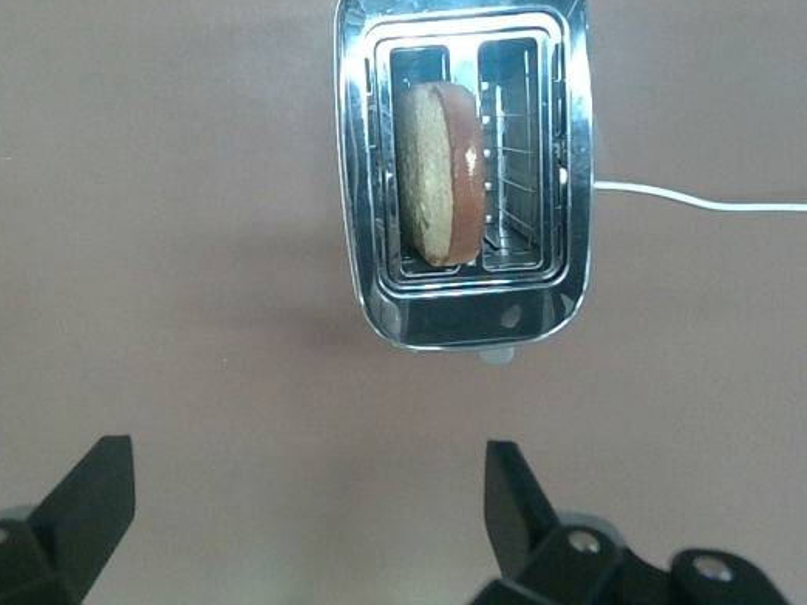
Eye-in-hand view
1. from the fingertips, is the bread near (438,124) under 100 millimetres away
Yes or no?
no
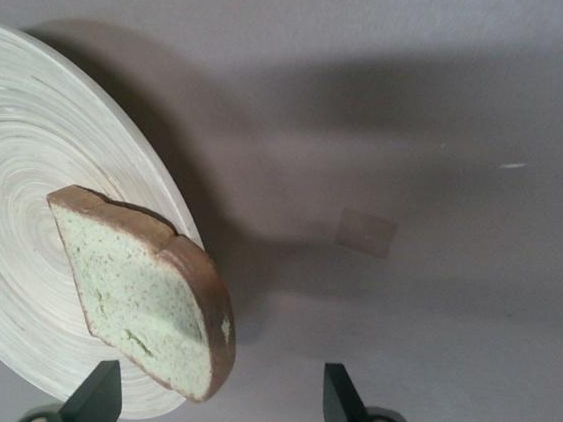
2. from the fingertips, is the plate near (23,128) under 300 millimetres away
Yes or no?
yes
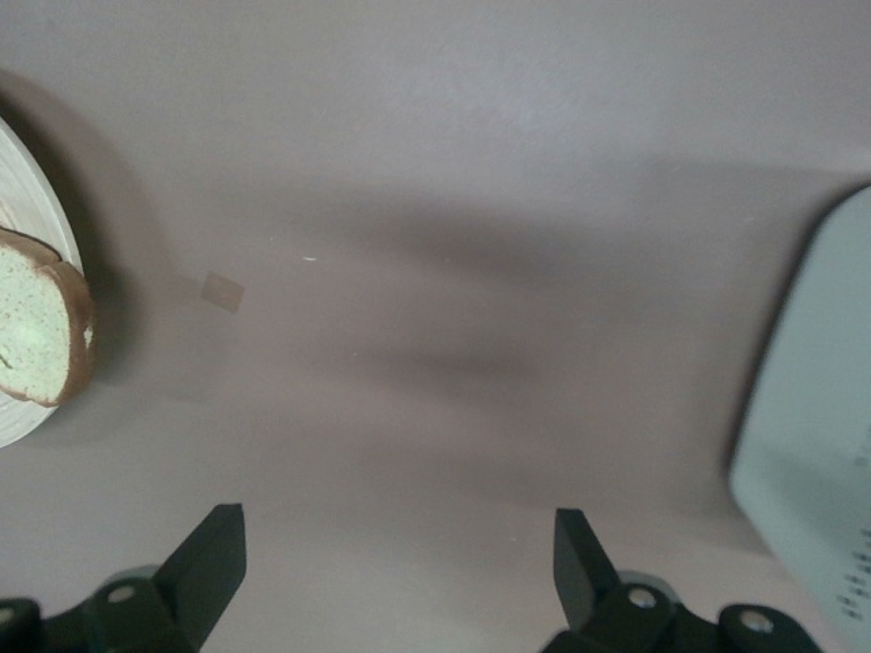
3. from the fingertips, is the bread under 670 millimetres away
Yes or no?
yes
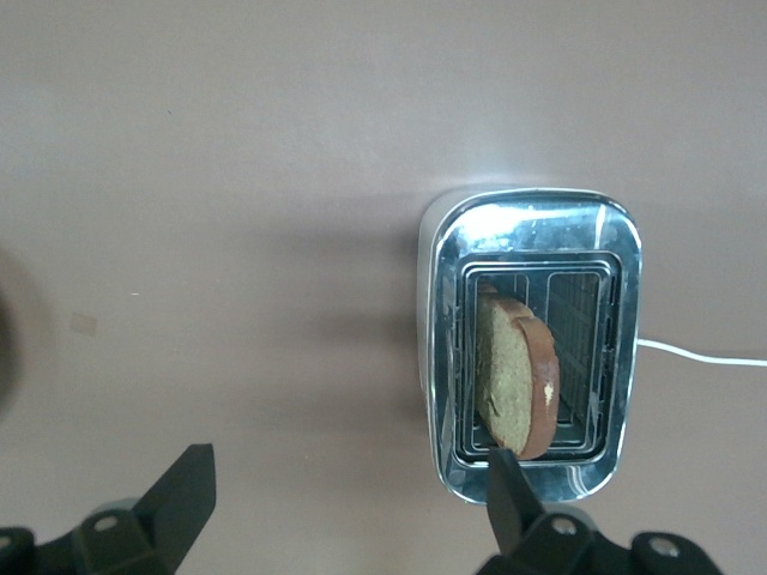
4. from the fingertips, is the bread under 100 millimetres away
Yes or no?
no
